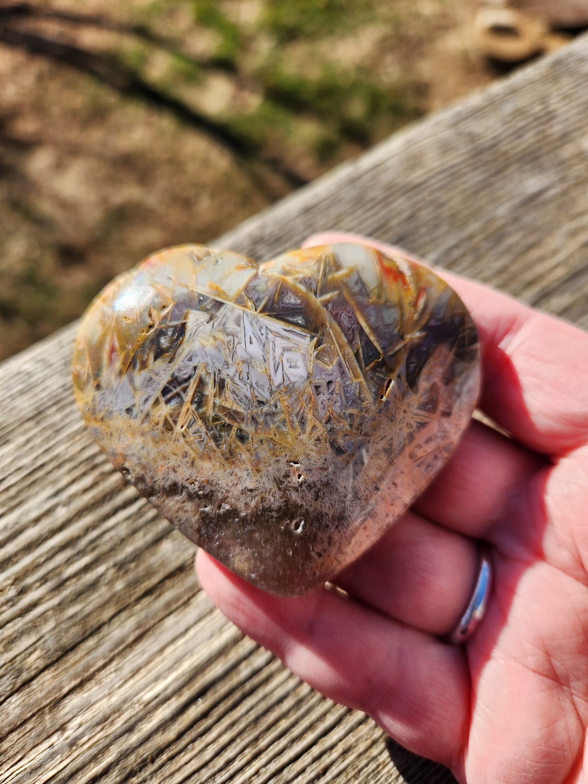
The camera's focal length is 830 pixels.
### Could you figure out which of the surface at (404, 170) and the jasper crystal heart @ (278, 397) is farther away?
the surface at (404, 170)

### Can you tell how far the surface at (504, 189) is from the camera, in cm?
20.3 centimetres

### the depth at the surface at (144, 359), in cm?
15.0 centimetres

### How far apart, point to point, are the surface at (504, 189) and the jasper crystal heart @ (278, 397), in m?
0.092 metres

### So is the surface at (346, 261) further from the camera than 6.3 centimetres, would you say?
yep

